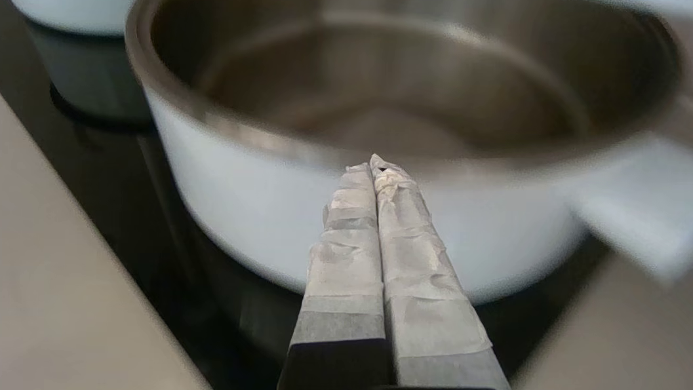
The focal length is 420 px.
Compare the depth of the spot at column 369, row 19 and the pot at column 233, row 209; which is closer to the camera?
the pot at column 233, row 209

